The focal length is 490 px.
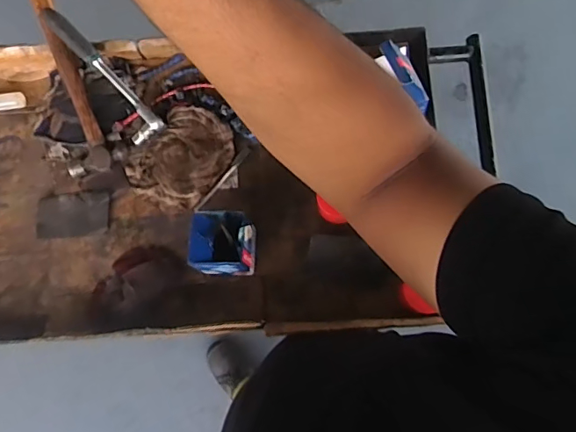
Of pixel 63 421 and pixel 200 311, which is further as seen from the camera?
pixel 63 421

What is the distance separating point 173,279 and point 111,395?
1.112 metres

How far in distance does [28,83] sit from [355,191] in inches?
28.54

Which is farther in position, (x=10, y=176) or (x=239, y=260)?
(x=10, y=176)

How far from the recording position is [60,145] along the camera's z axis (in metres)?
0.817

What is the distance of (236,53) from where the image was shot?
27.6 cm

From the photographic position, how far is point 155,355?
5.262 ft

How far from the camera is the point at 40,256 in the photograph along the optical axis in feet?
2.596

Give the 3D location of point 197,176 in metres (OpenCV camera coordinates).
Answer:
(-0.142, -0.063, 0.787)

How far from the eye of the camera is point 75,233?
2.580 feet

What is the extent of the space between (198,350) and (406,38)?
1.138m

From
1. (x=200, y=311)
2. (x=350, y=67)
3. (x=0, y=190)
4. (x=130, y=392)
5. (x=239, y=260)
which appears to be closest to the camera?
(x=350, y=67)

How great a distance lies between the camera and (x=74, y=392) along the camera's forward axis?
166.5 cm

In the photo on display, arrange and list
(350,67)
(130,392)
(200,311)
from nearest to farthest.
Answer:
(350,67) → (200,311) → (130,392)

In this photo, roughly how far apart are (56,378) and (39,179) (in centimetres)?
108.1

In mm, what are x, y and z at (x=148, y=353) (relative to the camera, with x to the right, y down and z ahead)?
(-444, 440, 1609)

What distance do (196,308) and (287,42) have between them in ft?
1.777

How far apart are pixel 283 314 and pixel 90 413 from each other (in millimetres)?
1227

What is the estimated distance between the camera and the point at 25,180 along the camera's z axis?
827 mm

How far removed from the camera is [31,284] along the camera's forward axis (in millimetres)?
788

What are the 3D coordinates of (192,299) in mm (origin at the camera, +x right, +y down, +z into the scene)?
(-142, 126, 749)

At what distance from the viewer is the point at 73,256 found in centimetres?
78.0

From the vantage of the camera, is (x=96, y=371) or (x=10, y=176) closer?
(x=10, y=176)
